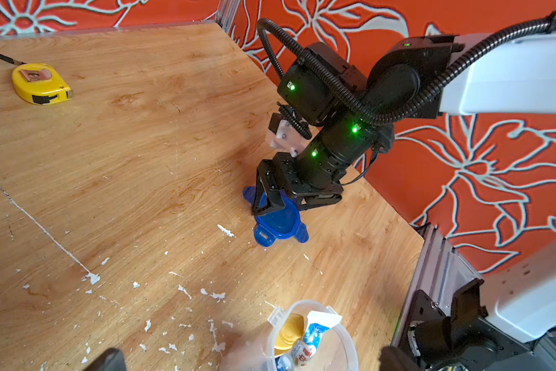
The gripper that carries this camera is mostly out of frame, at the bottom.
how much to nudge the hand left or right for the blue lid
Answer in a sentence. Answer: Relative to the jaws, the side-to-side position of the blue lid is 0.043 metres right.
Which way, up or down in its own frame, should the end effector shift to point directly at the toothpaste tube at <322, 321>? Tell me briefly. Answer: Go down.
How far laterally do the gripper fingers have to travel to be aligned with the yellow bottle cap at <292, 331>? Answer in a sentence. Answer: The off-center distance of the yellow bottle cap at <292, 331> from the gripper centerline is 0.035 metres right.
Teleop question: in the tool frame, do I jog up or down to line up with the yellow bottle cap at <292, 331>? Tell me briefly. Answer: Move down.
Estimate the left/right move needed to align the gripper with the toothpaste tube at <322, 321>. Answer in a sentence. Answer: The lateral offset of the toothpaste tube at <322, 321> from the gripper fingertips is 0.059 metres right.
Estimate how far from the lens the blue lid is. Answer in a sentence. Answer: In this image, the depth of the blue lid is roughly 0.401 metres.
